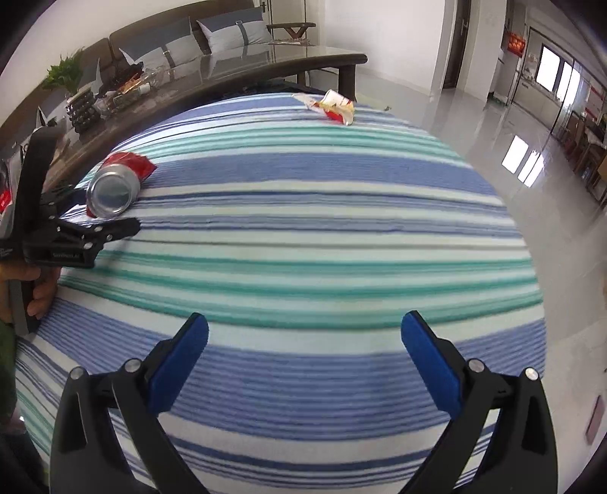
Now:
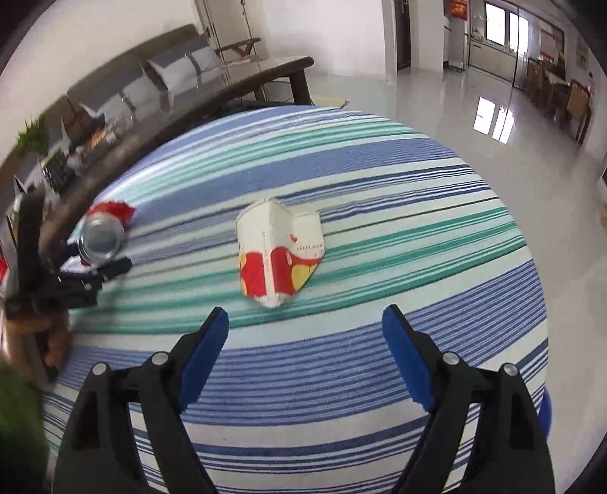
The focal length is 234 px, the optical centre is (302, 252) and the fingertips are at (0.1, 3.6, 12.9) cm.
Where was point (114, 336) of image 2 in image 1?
[106, 301]
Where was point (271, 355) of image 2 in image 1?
[276, 366]
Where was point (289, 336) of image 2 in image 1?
[299, 349]
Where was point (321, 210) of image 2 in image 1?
[361, 218]
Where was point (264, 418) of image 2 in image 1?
[258, 428]
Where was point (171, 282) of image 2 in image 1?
[180, 257]
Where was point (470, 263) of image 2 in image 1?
[491, 310]
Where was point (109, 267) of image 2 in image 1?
[115, 226]
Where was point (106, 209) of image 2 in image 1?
[124, 160]
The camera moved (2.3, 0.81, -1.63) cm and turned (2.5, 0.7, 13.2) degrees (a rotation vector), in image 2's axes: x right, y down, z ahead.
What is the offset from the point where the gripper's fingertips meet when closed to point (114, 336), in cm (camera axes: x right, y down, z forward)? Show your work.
In image 1: (106, 301)
Lens distortion: significant, but it mostly cancels in the depth
With the camera's turn undone = (106, 301) rotated by (-2.5, -0.7, -13.2) degrees = (116, 357)
Shift in y = 357 - 336 = 21 px
Pixels from centre = 357 - 252 = 105 px
Depth = (focal length · move down - pixels from centre · move ahead) / shift = (234 · 0.81 - 105 · (-1.63)) / 21 = (189.54 - (-171.15)) / 21 = 360.69 / 21 = 17.2 cm
Right of the camera ≈ -19.7 cm
Down from the camera ≈ 8.8 cm
Offset = (right, down, depth) - fingertips = (-19.7, 8.8, 17.2) - (0.1, 3.6, 12.9) = (-19.8, 5.2, 4.3) cm
Between the fingers? no
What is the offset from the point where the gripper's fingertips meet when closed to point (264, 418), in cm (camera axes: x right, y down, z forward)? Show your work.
In image 1: (258, 428)
Lens distortion: too large to triangulate
Depth by eye ≈ 12.5 cm
Right of the camera ≈ -2.6 cm
Down from the camera ≈ 11.0 cm
Offset = (right, down, depth) - fingertips = (-2.6, 11.0, 12.5) - (0.1, 3.6, 12.9) = (-2.7, 7.4, -0.4) cm
Between the fingers? no
